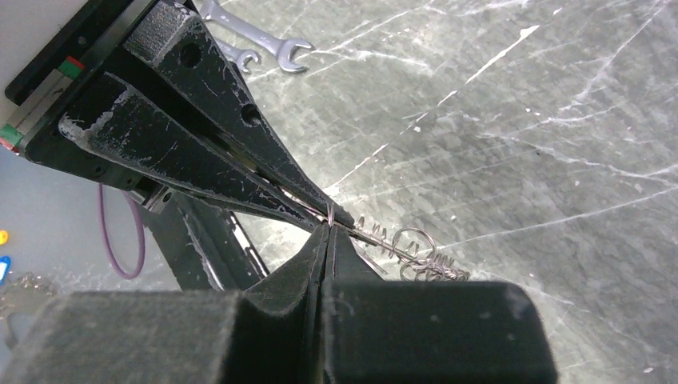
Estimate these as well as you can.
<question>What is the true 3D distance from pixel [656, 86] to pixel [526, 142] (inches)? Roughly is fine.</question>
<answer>5in</answer>
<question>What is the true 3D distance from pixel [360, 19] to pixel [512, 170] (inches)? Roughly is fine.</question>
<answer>11in</answer>
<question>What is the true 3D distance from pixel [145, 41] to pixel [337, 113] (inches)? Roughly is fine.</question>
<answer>14in</answer>
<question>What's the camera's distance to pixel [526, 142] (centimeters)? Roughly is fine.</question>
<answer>38cm</answer>
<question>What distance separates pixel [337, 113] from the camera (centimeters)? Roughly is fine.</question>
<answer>44cm</answer>
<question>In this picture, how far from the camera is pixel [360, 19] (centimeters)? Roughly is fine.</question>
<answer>45cm</answer>
